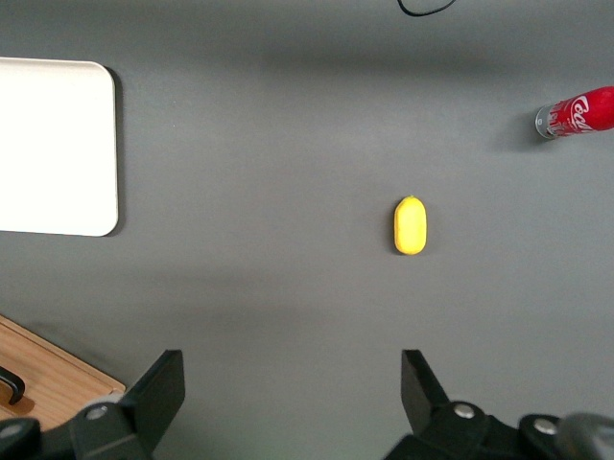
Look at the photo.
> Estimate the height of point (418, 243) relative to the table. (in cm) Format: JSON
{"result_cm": 4.5}
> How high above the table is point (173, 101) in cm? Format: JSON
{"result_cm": 0.0}
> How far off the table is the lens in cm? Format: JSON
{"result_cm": 57.8}
